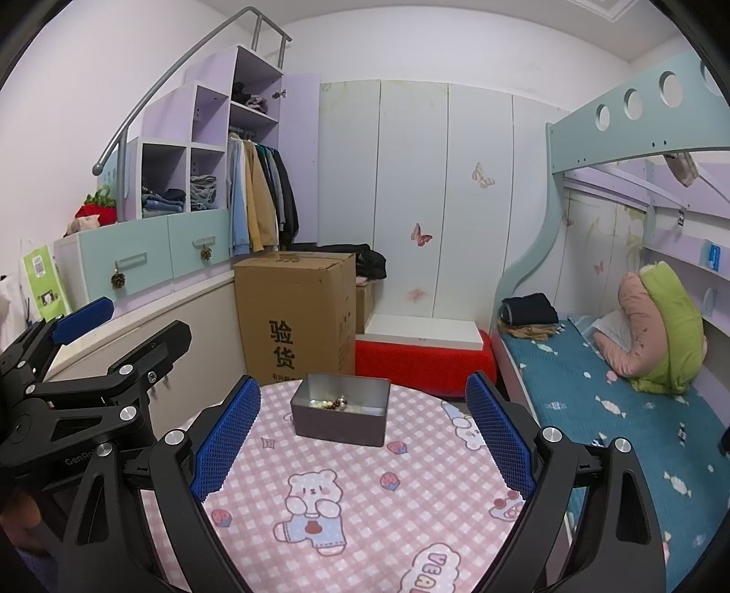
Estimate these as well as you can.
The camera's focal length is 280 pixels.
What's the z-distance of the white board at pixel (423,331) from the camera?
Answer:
roughly 154.8 cm
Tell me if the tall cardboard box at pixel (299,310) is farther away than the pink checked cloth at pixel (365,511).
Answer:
yes
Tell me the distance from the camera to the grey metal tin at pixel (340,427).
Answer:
roughly 39.2 cm
